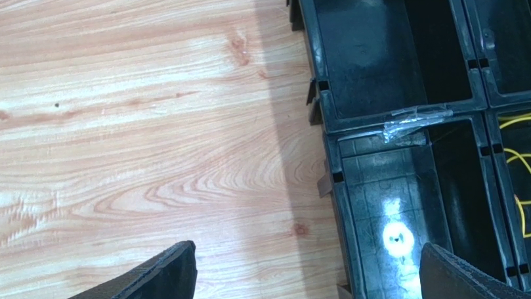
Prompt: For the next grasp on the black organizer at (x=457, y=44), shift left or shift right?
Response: Right, as far as I can tell.

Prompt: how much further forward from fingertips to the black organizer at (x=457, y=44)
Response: Still 21.0 centimetres.

